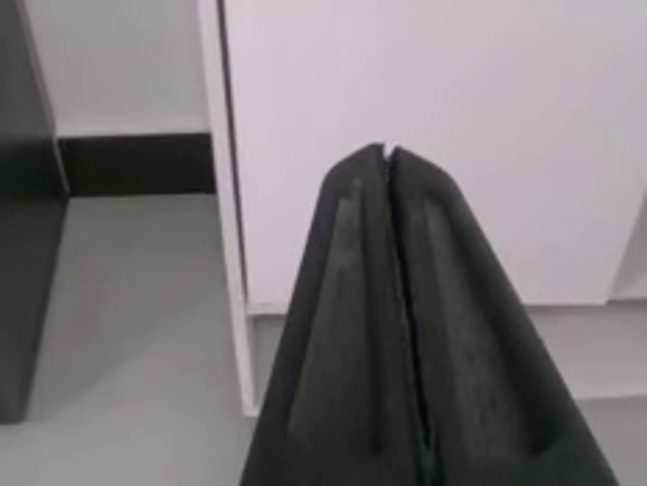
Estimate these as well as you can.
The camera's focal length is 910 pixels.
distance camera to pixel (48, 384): 84 centimeters.
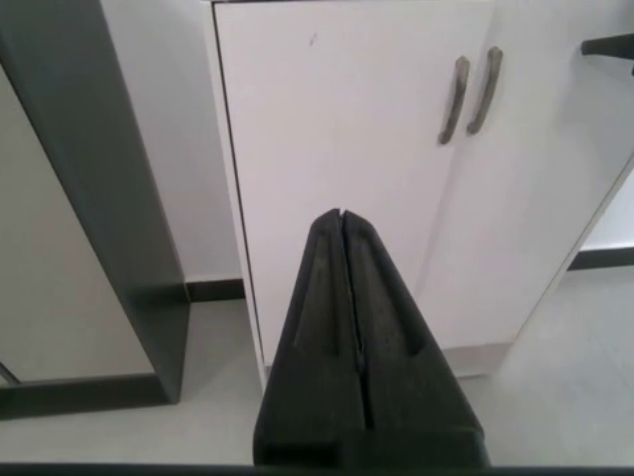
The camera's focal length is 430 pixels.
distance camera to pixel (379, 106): 50 centimeters.
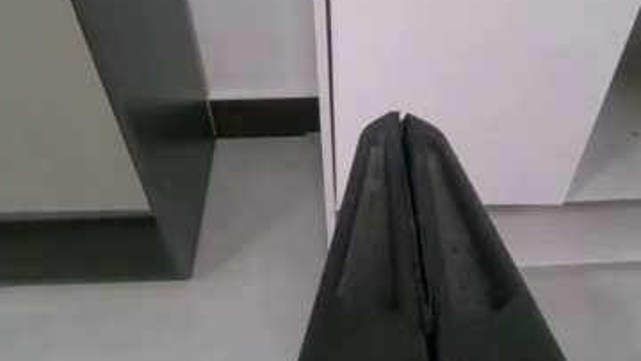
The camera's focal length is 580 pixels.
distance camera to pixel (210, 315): 80 centimeters.
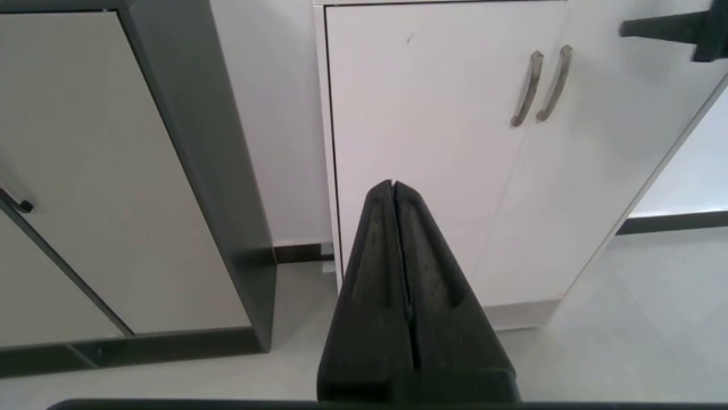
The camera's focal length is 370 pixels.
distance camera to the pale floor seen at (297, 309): 109 centimeters.
